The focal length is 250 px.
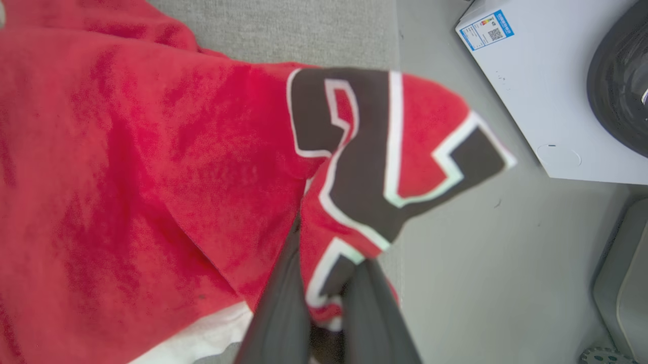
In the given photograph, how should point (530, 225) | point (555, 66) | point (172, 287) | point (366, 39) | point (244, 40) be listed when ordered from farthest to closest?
point (530, 225)
point (555, 66)
point (366, 39)
point (244, 40)
point (172, 287)

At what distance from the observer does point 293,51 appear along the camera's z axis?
144mm

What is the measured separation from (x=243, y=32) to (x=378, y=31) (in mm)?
95

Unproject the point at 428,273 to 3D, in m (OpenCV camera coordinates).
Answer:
(0.258, 0.232, 0.591)

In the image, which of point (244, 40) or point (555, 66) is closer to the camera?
point (244, 40)

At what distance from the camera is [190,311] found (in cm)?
11.4

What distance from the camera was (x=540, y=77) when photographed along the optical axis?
1.693 ft

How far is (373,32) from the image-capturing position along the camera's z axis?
0.559 feet

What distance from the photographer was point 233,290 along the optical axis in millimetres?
122

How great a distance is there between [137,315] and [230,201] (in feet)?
0.20

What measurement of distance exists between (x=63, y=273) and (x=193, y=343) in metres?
0.07

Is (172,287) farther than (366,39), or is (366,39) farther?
(366,39)

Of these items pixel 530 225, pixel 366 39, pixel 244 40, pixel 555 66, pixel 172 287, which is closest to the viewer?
pixel 172 287

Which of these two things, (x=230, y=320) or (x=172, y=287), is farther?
(x=230, y=320)

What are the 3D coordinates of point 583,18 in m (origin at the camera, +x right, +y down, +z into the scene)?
(0.450, -0.274, 0.391)

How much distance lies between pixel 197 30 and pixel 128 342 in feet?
0.48

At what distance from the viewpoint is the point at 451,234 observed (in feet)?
2.00

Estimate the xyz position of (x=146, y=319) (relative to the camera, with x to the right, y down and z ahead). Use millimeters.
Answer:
(-76, 62, 103)

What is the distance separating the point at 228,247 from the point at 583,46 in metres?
0.67

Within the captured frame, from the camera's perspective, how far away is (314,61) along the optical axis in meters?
0.15

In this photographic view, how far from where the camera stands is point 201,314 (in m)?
0.12

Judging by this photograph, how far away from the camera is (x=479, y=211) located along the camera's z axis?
65.5 centimetres

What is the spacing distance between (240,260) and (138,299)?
0.04m
